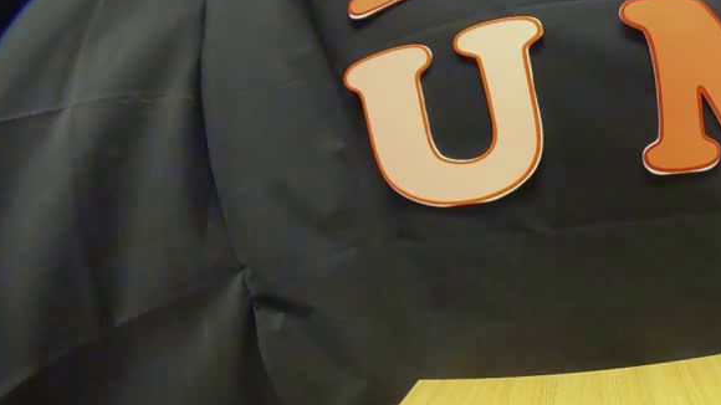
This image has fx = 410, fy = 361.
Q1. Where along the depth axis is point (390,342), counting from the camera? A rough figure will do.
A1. 69 centimetres.

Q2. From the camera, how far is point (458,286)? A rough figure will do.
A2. 60 centimetres.

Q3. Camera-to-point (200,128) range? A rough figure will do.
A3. 71 centimetres.

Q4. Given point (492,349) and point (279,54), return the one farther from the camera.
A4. Point (279,54).

